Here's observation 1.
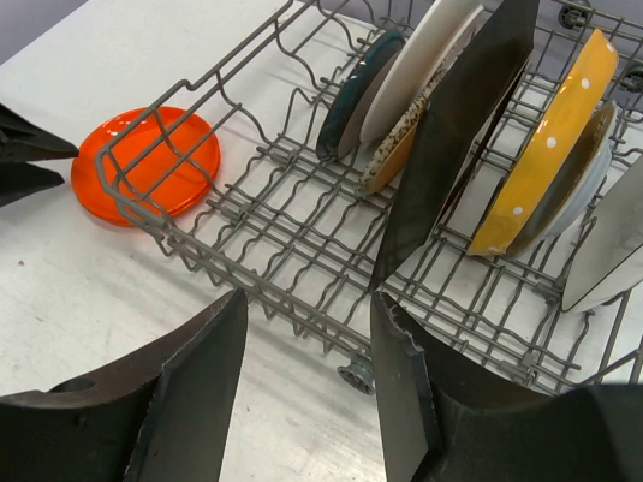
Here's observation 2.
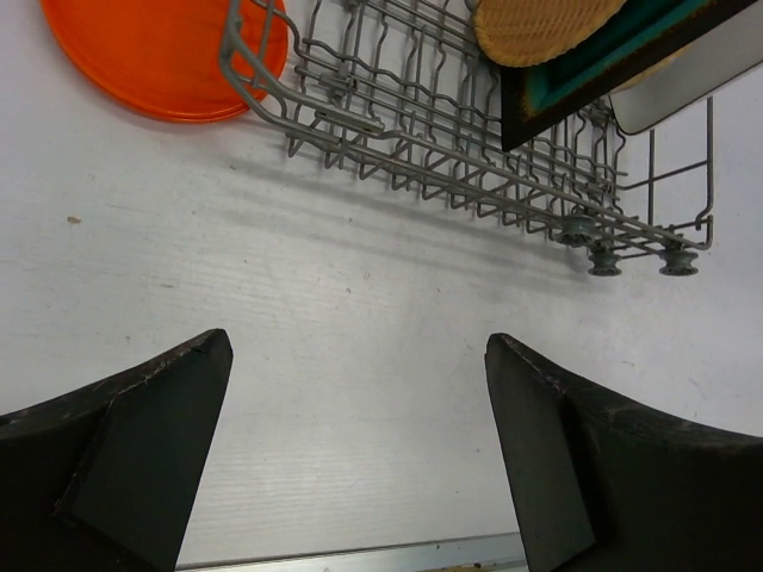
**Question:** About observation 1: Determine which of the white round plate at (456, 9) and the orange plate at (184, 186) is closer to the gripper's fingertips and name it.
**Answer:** The white round plate

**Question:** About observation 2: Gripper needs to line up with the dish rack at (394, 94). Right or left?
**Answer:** Right

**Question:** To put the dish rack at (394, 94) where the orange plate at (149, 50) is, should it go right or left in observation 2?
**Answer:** Left

